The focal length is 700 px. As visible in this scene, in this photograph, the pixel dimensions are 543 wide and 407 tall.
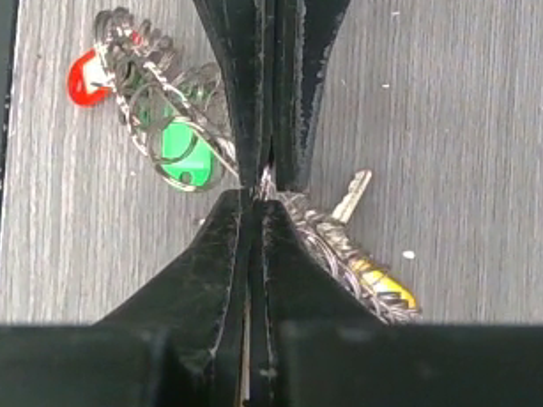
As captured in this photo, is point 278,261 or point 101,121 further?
point 101,121

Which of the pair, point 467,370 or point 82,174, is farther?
point 82,174

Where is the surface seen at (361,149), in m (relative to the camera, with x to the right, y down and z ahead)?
(0.042, -0.026, 0.323)

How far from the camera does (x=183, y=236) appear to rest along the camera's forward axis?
321 mm

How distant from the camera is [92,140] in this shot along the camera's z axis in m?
0.312

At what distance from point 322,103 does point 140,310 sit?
0.243 metres

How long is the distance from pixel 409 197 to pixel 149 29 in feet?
0.469

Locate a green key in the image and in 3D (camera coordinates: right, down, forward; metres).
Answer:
[191,158], at (-0.036, -0.021, 0.312)

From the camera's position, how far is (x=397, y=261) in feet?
1.084

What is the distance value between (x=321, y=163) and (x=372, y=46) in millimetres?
59

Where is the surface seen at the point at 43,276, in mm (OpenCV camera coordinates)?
(-103, 33, 317)

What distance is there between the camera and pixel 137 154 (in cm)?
31.5

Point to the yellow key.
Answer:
[381,284]

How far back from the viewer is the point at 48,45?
12.03 inches

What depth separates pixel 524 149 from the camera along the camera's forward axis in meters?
0.330

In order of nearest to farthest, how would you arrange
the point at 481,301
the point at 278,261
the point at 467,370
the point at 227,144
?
the point at 467,370 → the point at 278,261 → the point at 227,144 → the point at 481,301

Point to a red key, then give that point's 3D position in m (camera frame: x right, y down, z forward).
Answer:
(85, 76), at (-0.083, -0.057, 0.304)

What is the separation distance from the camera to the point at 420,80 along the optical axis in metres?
0.322

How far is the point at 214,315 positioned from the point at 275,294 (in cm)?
1.0

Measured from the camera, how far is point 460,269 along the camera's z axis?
0.334 m
